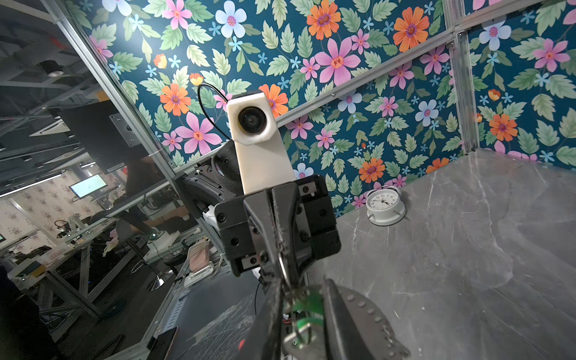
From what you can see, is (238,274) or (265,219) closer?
(265,219)

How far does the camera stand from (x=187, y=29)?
0.58 meters

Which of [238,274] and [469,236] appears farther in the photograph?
[469,236]

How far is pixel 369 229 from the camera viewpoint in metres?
0.64

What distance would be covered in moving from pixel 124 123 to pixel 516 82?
124.0cm

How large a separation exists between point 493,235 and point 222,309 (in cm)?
73.4

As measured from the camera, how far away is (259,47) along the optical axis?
2.023ft

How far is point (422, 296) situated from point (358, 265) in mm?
158

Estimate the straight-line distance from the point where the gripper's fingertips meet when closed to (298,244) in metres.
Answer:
0.07

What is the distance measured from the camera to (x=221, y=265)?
0.80m

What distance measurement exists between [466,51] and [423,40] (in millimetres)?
141

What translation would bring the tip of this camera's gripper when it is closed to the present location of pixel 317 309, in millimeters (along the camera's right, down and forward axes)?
(7, -3, -19)

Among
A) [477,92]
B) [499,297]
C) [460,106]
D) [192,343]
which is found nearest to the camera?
[499,297]

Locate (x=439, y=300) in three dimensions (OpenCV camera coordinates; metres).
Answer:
(0.269, 0.234, 0.396)

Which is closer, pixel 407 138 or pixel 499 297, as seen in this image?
pixel 499 297

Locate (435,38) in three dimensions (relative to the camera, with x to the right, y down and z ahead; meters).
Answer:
(0.426, -0.405, 0.645)

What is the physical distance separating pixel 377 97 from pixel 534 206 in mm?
488

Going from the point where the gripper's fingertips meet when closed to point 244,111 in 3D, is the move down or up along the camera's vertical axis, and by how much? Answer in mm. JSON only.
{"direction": "up", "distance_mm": 99}

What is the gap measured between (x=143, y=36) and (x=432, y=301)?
94.3 centimetres

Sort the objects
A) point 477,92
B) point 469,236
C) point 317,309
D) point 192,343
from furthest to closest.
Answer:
point 477,92 > point 192,343 > point 469,236 > point 317,309

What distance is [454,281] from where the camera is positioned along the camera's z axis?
0.41 m

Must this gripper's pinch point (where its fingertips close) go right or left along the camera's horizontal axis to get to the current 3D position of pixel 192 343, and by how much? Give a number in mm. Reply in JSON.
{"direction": "left", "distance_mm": 301}

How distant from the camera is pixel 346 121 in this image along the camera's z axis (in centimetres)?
72.0

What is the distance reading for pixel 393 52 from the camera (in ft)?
2.17

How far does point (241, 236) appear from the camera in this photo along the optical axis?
0.588 ft

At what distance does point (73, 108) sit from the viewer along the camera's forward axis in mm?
625

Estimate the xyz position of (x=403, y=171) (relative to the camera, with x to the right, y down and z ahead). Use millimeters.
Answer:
(403, -6, 806)
